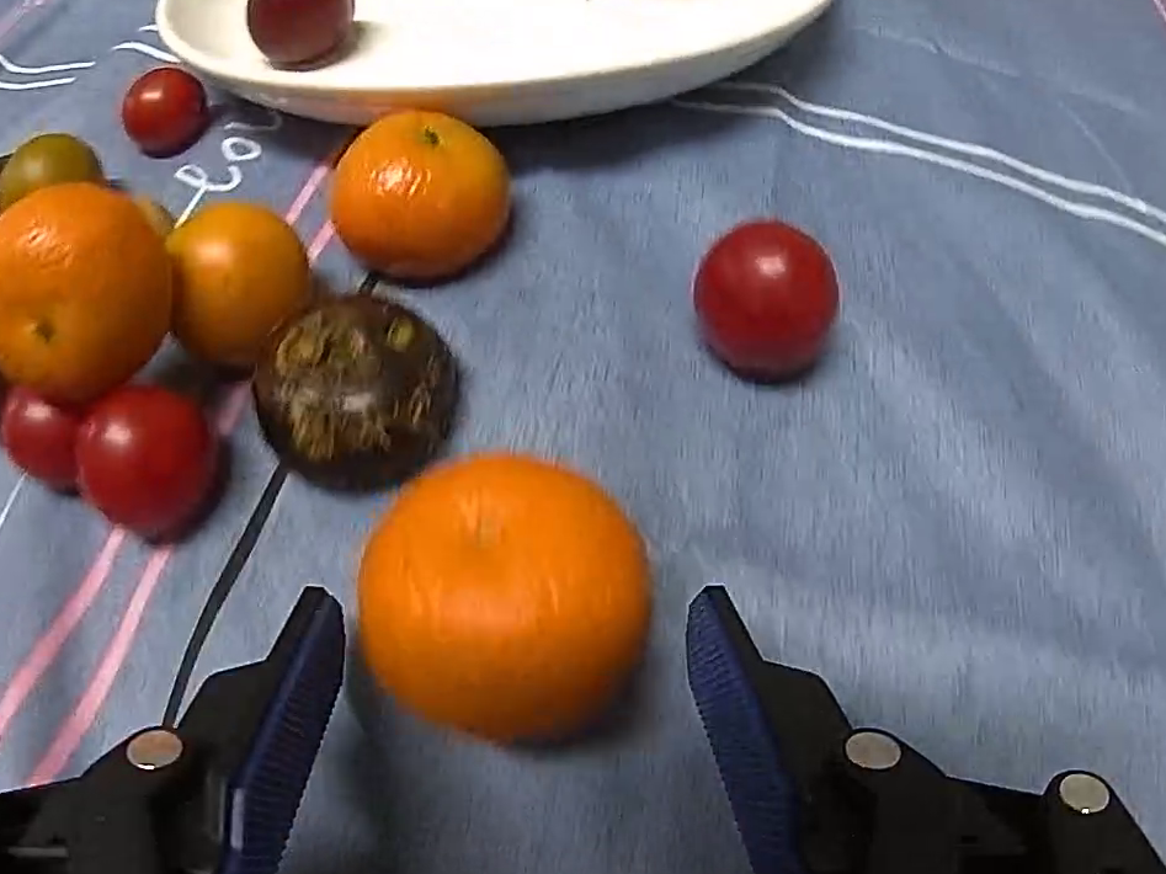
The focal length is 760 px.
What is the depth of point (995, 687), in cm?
11.2
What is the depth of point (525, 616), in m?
0.099
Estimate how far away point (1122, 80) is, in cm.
21.9
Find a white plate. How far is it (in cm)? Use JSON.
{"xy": [537, 42], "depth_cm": 23.7}
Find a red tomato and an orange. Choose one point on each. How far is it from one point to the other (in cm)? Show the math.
Red tomato: at (762, 292), depth ≈ 14.0 cm
Orange: at (502, 581), depth ≈ 10.1 cm
Offset in the image plane ≈ 6.7 cm
Depth offset = 14.0 − 10.1 = 3.9 cm
Straight-line distance = √(offset in the image plane² + depth offset²) = √(6.7² + 3.9²) = 7.8 cm
